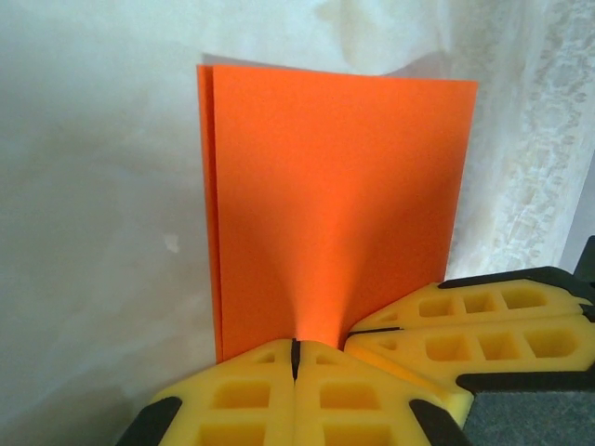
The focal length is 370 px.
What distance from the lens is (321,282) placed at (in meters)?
0.09

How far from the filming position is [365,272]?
10.6cm

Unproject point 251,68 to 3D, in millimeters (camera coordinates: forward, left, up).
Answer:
(65, 7, 28)

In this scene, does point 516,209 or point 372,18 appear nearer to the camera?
point 372,18

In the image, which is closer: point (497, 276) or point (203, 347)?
point (203, 347)

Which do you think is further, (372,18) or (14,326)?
(372,18)

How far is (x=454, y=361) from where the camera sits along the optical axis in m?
0.09

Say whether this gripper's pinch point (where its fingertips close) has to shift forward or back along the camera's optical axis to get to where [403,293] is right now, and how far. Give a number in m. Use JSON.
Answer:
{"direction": "forward", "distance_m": 0.030}

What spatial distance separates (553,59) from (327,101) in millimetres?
202

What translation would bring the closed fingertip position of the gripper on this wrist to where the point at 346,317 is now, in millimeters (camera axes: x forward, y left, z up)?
(13, -15, 8)

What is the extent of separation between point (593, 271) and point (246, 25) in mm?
135

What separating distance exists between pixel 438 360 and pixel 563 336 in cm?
3.0

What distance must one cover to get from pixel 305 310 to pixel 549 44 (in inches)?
8.03

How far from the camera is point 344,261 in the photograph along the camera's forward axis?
0.10 meters

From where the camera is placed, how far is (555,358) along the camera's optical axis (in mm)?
82

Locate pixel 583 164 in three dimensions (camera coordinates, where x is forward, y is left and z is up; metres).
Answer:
(0.407, -0.329, 0.069)

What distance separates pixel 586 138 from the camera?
0.37m

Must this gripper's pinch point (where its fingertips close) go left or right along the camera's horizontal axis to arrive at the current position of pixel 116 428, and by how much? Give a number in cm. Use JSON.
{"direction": "left", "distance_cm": 3.2}

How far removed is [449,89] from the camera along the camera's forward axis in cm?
10.7

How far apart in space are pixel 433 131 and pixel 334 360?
72 millimetres

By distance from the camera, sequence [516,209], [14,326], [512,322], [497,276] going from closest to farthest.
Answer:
[14,326], [512,322], [497,276], [516,209]

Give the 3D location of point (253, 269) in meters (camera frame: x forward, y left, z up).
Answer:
(0.078, 0.008, -0.009)

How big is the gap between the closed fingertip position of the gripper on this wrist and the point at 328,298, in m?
0.02

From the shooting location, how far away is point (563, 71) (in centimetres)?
22.9

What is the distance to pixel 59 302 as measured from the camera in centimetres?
5.2

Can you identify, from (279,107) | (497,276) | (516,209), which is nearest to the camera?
(279,107)

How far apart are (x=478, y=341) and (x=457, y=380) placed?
0.02 m
